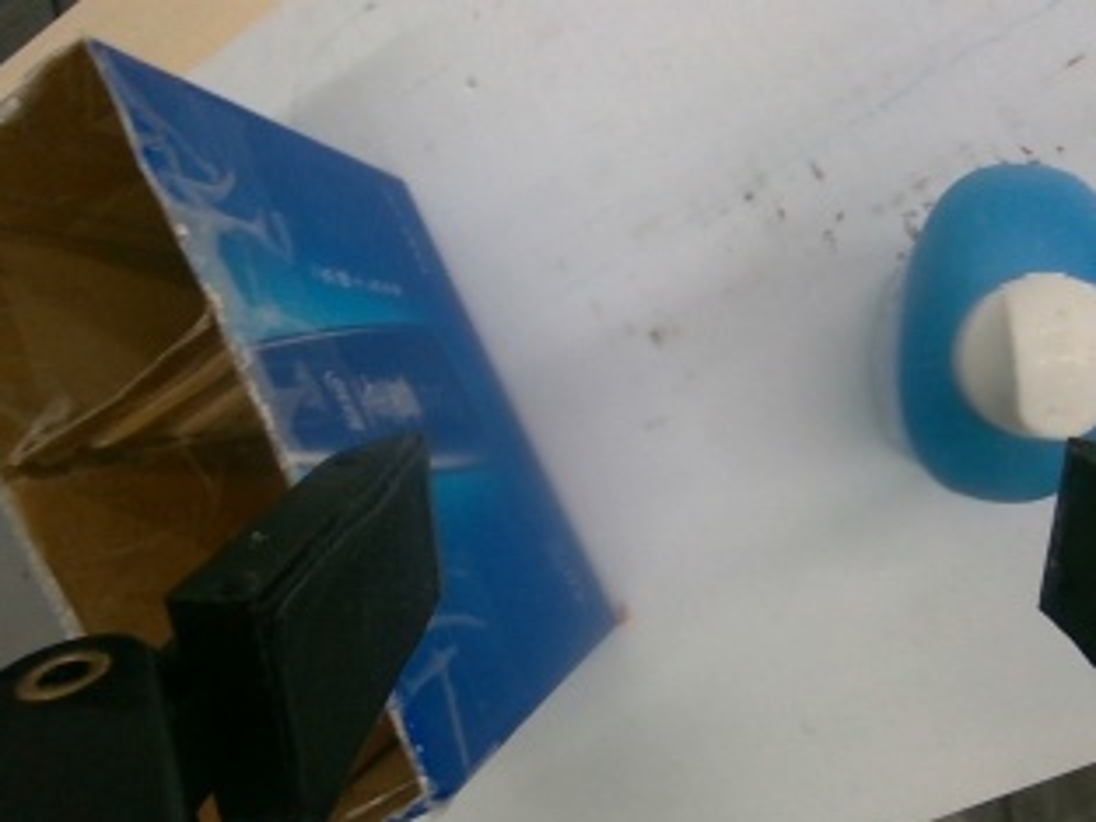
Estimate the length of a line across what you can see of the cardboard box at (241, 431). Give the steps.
True span ≈ 18.6 cm
Opposite edges: (25, 537), (469, 320)
Apparent span = sqrt((469 - 25)^2 + (537 - 320)^2) = 494 px
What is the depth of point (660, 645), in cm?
36.8
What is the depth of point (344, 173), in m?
0.33
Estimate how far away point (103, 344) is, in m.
0.29
